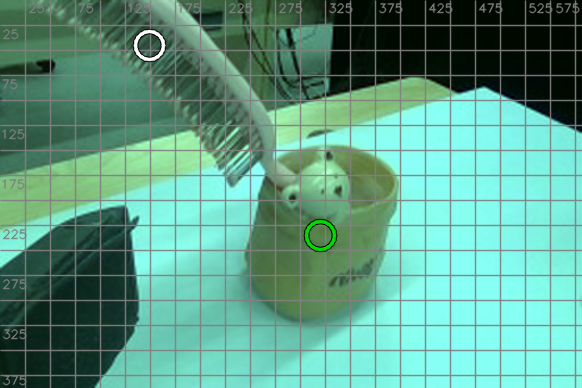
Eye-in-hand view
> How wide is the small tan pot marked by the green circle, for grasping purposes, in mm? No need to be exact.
76
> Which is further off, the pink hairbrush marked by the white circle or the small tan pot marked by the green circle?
small tan pot
